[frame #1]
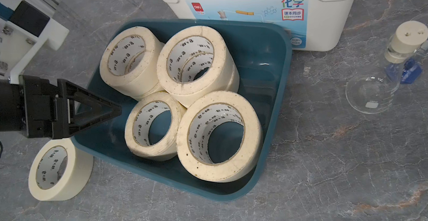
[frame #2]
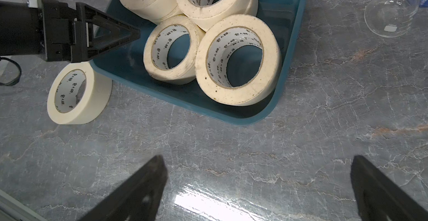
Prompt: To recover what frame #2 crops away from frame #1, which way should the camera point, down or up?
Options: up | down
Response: up

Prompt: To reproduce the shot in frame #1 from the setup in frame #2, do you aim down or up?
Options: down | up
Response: up

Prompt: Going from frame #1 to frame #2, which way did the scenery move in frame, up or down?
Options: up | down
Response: up

